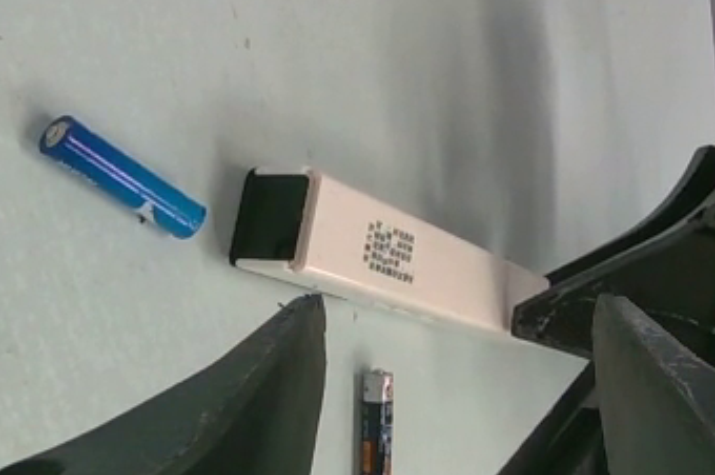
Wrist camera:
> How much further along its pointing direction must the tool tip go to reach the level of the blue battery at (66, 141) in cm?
4.4cm.
